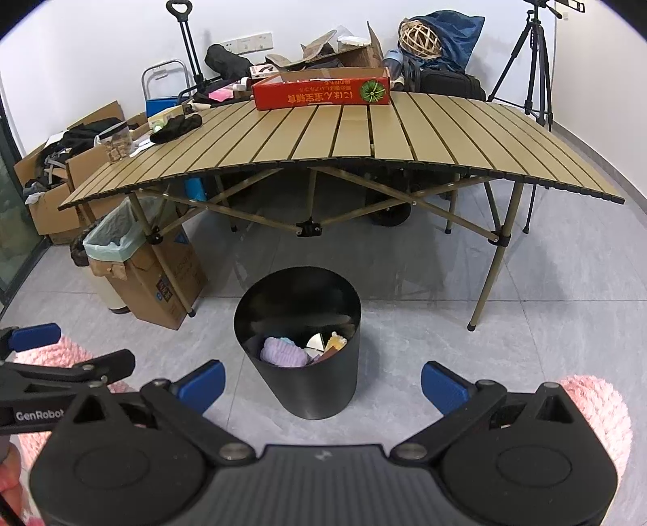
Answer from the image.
Which of the spot at pixel (345,86) and the spot at pixel (489,228) is the camera farther from?
=> spot at pixel (489,228)
does the spot at pixel (401,400) exceed 400 millimeters in distance from the camera
Answer yes or no.
=> yes
please estimate depth for the spot at pixel (318,201)
Answer in mm.
=> 1229
Which of the spot at pixel (518,231) or the spot at pixel (237,200) is the shorter distance from the camera?
=> spot at pixel (518,231)
Could you check if the spot at pixel (252,260) is closer to the camera than 2000 millimeters? Answer yes or no.
=> yes
How far would I have to move to get from the spot at pixel (489,228) to the spot at pixel (401,400) in a straight line? Answer in mm.
=> 783
